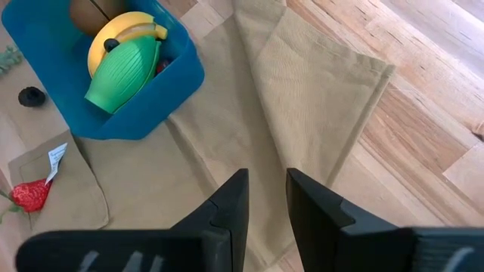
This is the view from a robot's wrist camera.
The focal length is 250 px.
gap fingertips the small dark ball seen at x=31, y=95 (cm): 32
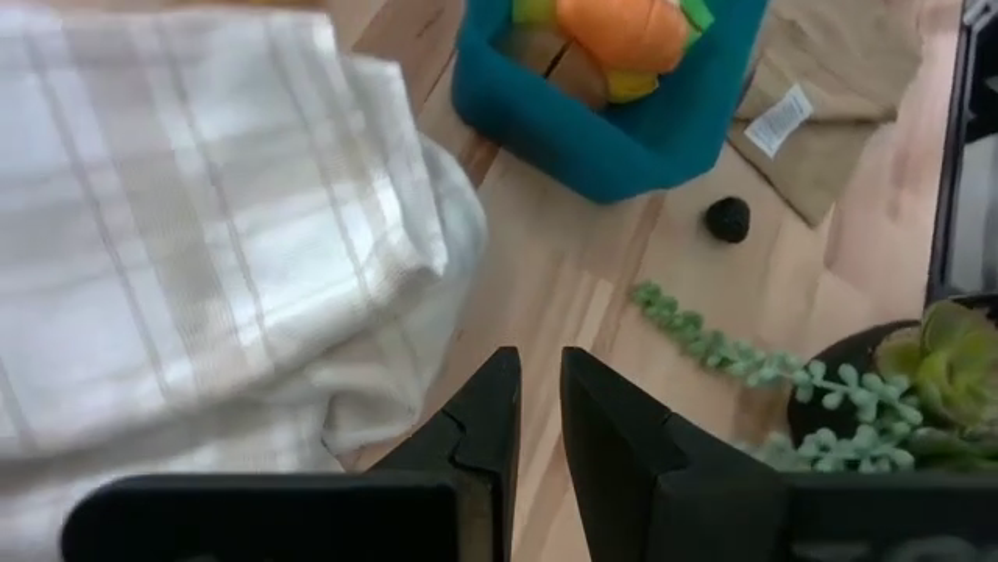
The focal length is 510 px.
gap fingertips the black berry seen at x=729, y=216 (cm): 23
